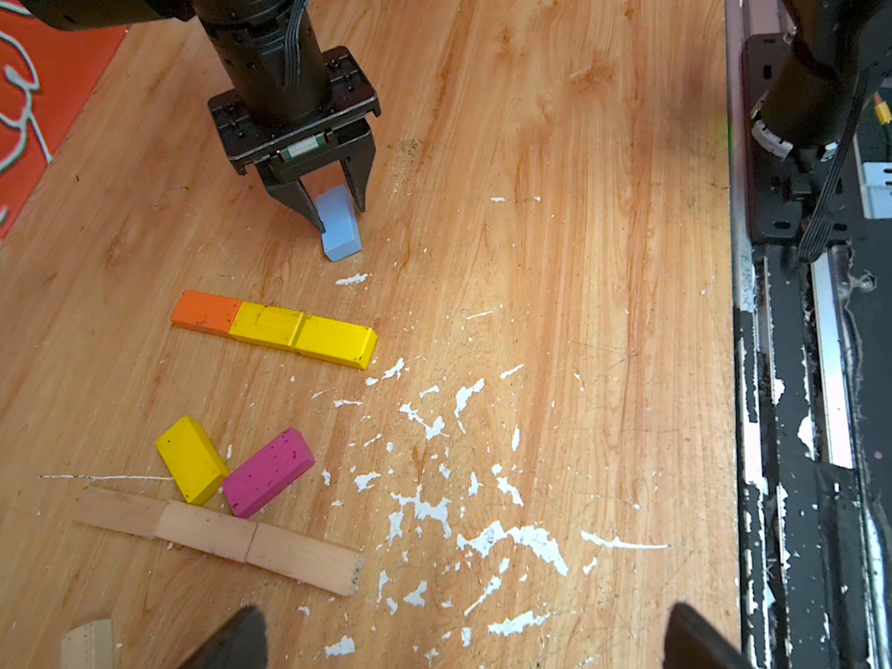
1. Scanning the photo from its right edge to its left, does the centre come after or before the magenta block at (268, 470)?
Before
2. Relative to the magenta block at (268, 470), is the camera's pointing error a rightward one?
Yes
